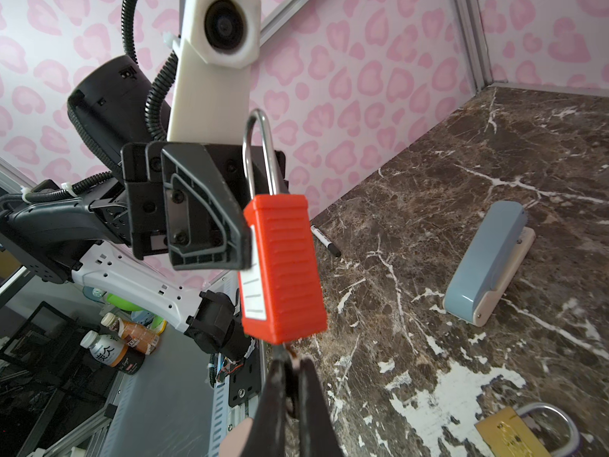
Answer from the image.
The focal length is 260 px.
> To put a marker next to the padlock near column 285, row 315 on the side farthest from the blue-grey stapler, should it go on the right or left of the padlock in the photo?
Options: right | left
left
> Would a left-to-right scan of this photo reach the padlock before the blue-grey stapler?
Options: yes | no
yes
